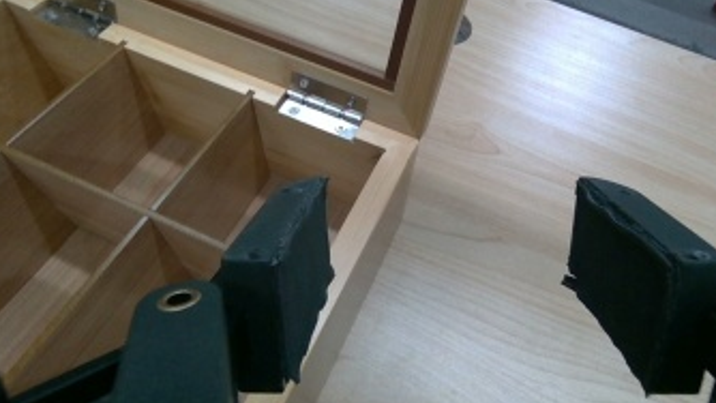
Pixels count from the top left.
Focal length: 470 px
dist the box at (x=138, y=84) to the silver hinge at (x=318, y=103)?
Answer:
~10.1 centimetres.
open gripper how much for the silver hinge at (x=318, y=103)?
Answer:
~2.1 centimetres.
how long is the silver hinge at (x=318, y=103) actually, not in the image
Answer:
~3.7 centimetres.
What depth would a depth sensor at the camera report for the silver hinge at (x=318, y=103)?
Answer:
~21.5 centimetres.
